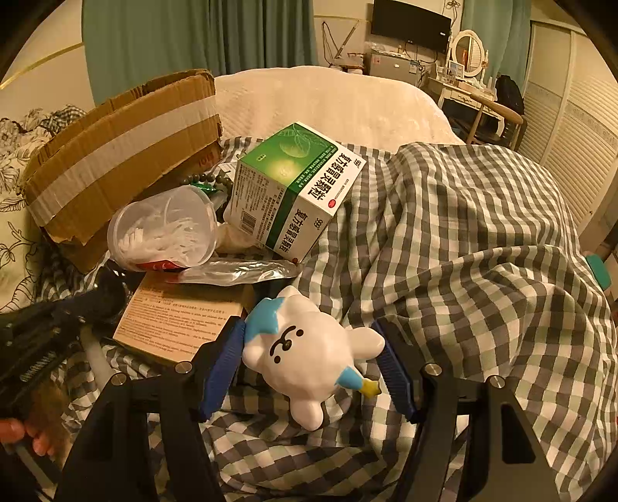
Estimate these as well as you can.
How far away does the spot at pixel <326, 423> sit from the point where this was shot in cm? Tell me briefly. Somewhere near 12.1 centimetres.
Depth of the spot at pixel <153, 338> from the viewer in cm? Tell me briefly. It's roughly 13.2 centimetres from the lens.
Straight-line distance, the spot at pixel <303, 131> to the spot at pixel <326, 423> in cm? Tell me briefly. Around 22.3 centimetres, point to point.
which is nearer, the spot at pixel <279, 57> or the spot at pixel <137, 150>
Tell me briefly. Going with the spot at pixel <137, 150>.
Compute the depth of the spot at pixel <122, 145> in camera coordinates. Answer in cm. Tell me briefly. That's 17.3 centimetres.
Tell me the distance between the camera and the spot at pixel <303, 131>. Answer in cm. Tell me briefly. The spot at pixel <303, 131> sits about 18.7 centimetres away.
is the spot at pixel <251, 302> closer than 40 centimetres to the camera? yes
